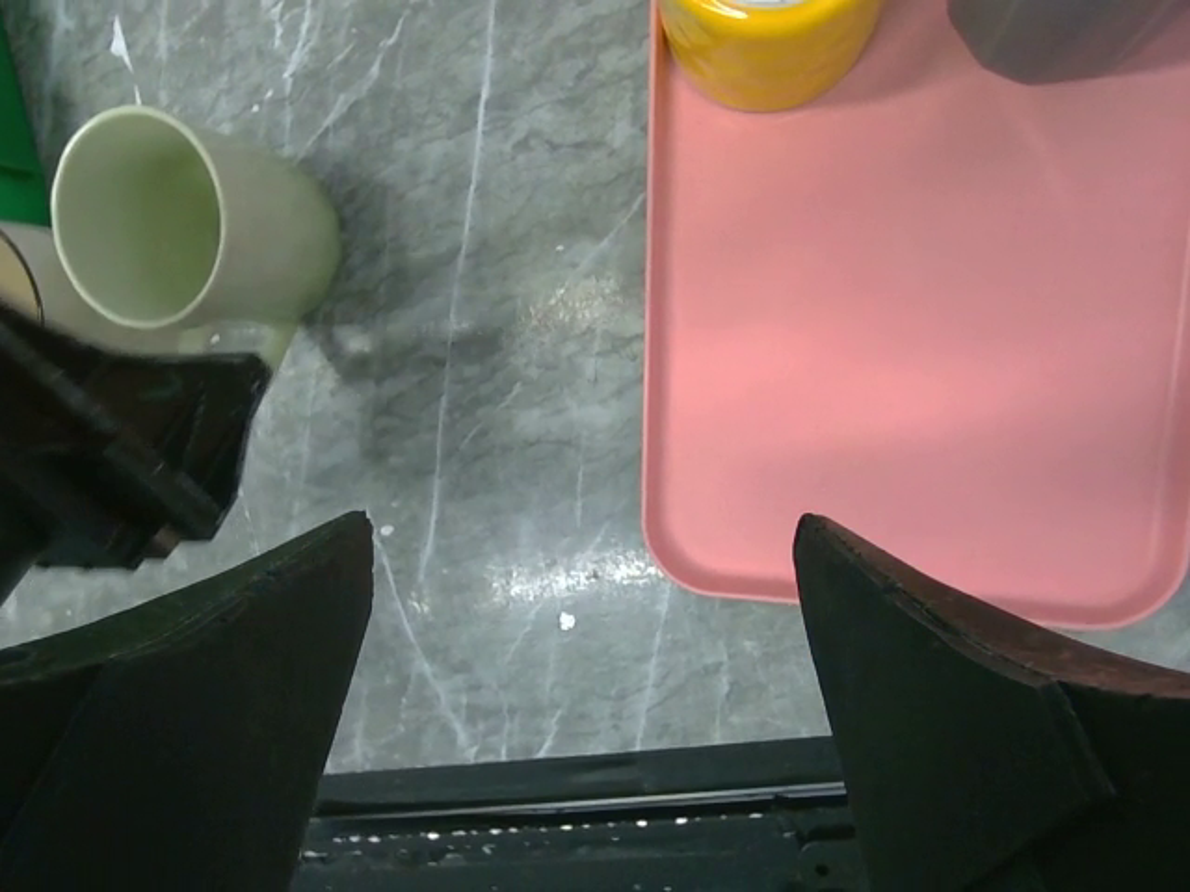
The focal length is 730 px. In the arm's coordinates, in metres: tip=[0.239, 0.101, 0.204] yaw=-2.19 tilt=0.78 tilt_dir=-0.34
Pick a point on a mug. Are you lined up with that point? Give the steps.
Mug: at (196, 236)
Where the gripper would land, going straight down: (713, 429)
Gap right in the picture ≈ -0.258 m
Gap up in the picture ≈ 0.093 m
Picture right, in the arm's axes = (cos(yaw), sin(yaw)) = (cos(-2.19), sin(-2.19)) = (-0.580, -0.814)
Picture up, in the arm's axes = (-sin(yaw), cos(yaw)) = (0.814, -0.580)
Move = gap right * picture right + gap up * picture up = -0.258 * (-0.580, -0.814) + 0.093 * (0.814, -0.580) = (0.225, 0.156) m
Goal = tip + move = (0.239, 0.101) + (0.225, 0.156) = (0.464, 0.257) m
Distance to move = sqrt(0.225^2 + 0.156^2) = 0.274 m
Lined up (within 0.02 m)? 0.274 >= 0.02, so no
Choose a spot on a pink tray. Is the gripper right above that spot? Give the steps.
Pink tray: at (919, 277)
Where the gripper would land, going straight down: (713, 429)
Gap right in the picture ≈ 0.085 m
Gap up in the picture ≈ 0.065 m
Picture right, in the arm's axes = (cos(yaw), sin(yaw)) = (cos(-2.19), sin(-2.19)) = (-0.580, -0.814)
Picture up, in the arm's axes = (-sin(yaw), cos(yaw)) = (0.814, -0.580)
Move = gap right * picture right + gap up * picture up = 0.085 * (-0.580, -0.814) + 0.065 * (0.814, -0.580) = (0.004, -0.107) m
Goal = tip + move = (0.239, 0.101) + (0.004, -0.107) = (0.243, -0.006) m
Distance to move = sqrt(0.004^2 + (-0.107)^2) = 0.107 m
Lined up (within 0.02 m)? 0.107 >= 0.02, so no
